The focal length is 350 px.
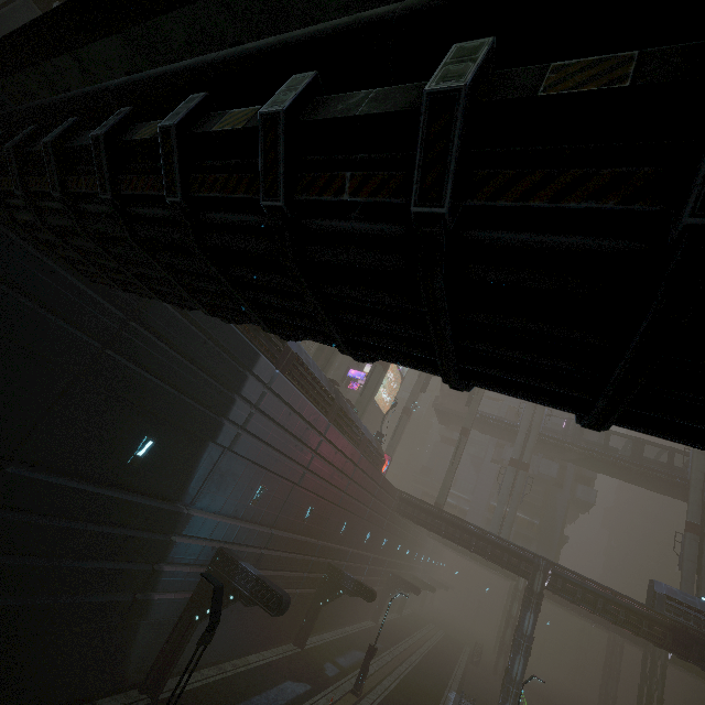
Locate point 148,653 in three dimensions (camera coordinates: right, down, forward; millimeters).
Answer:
(-7346, 10830, 12672)

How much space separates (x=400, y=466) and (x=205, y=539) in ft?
206

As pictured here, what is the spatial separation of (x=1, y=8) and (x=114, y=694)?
24.0 m

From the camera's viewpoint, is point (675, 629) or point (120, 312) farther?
point (675, 629)

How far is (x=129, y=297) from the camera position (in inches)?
357

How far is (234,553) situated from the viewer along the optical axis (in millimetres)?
14242

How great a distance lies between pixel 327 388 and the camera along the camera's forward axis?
64.5ft

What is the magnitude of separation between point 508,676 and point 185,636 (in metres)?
25.5

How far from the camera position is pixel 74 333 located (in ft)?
27.0

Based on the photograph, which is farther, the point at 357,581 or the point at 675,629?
the point at 675,629

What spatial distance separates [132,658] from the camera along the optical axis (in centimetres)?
1214

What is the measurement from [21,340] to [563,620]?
94005 mm

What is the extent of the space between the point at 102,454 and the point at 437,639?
50.4 meters

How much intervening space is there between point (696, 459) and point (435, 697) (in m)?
35.1

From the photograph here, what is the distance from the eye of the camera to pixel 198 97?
338 cm

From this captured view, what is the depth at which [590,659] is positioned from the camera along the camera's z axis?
64875 millimetres

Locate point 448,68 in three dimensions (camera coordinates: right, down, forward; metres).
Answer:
(0.56, -1.66, 2.06)

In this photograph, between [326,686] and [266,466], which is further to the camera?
[326,686]

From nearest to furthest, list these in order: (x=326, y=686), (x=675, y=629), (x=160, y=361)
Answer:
(x=160, y=361) → (x=326, y=686) → (x=675, y=629)

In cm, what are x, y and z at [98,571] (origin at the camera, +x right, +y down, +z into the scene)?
(-729, 628, 1012)

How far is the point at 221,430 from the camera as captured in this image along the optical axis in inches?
506

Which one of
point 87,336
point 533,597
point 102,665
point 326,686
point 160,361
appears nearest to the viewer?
point 87,336

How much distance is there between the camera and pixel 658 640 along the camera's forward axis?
24.4 metres
